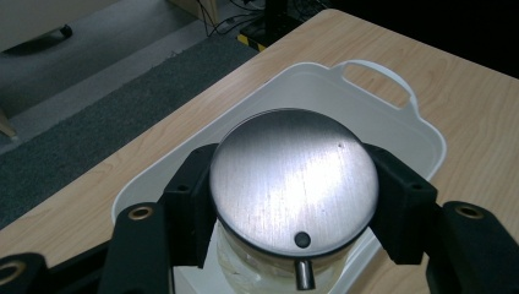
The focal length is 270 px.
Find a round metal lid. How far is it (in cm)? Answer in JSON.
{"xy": [294, 180], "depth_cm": 7.6}
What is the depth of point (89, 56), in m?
1.569
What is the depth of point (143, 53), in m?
1.559
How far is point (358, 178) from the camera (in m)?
0.077
